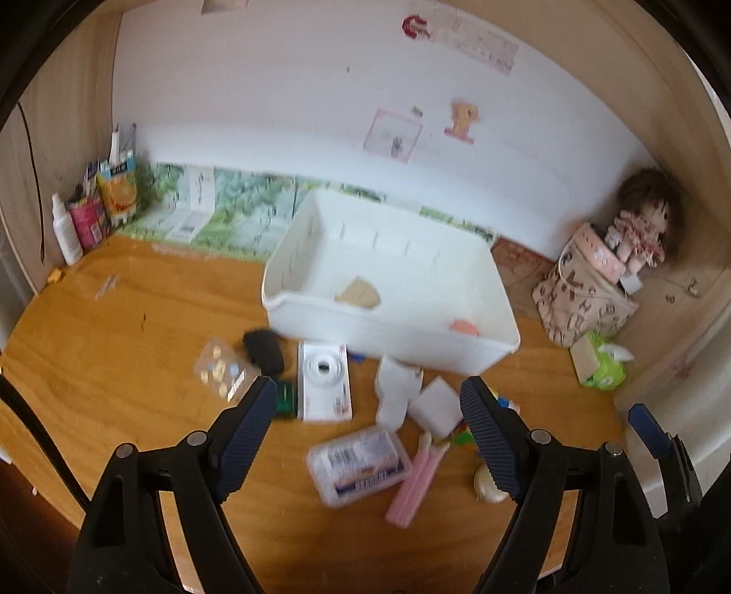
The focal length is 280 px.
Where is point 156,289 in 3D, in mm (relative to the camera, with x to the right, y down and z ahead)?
(-298, -22, 318)

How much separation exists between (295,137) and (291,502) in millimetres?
469

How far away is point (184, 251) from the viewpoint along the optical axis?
379 mm

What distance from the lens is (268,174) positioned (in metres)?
0.405

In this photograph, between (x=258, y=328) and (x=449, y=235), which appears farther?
(x=449, y=235)

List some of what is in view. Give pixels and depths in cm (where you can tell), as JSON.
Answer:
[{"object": "bench", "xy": [136, 320], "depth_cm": 27.9}, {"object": "clear blister pack", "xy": [221, 368]}]

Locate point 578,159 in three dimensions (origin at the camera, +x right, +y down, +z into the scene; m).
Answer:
(0.370, -0.255, 0.335)

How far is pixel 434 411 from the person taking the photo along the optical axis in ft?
0.935

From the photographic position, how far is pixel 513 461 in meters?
0.061

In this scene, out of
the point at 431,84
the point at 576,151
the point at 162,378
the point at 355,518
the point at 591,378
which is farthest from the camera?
the point at 591,378

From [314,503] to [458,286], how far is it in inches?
16.32

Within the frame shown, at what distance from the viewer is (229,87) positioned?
0.293 m

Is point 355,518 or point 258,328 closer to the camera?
point 355,518

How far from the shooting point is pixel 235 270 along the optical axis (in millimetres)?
381

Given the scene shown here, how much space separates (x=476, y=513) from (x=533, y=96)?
1.862 ft

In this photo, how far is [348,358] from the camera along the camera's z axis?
0.338 meters

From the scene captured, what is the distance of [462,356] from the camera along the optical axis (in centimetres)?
32.3

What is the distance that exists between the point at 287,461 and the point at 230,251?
32.1 centimetres
